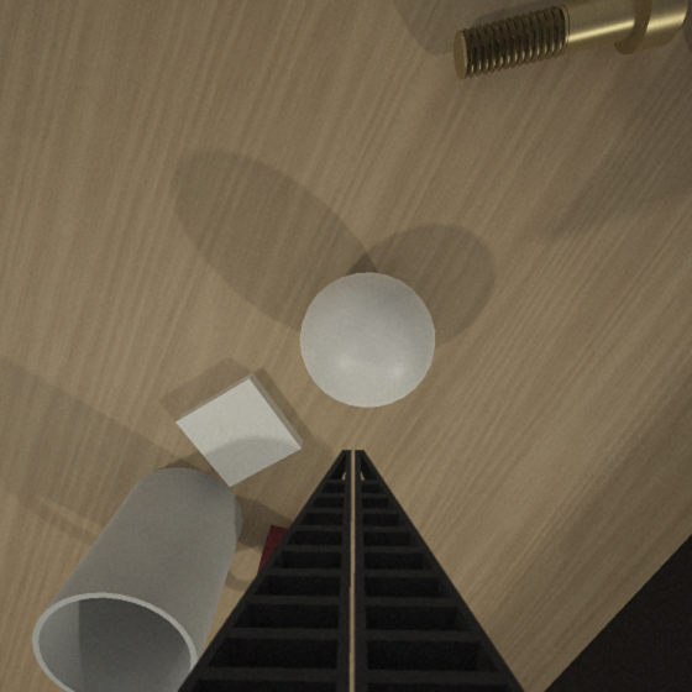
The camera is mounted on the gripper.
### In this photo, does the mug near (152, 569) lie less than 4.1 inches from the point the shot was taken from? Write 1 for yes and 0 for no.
0

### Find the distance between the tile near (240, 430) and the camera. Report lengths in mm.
275 millimeters.

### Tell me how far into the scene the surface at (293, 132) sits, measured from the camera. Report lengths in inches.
9.0 inches.

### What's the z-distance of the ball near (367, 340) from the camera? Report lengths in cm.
19.5 centimeters.

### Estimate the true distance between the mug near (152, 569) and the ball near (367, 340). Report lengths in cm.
15.6 centimeters.

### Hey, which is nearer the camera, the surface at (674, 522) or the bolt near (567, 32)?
The bolt near (567, 32).

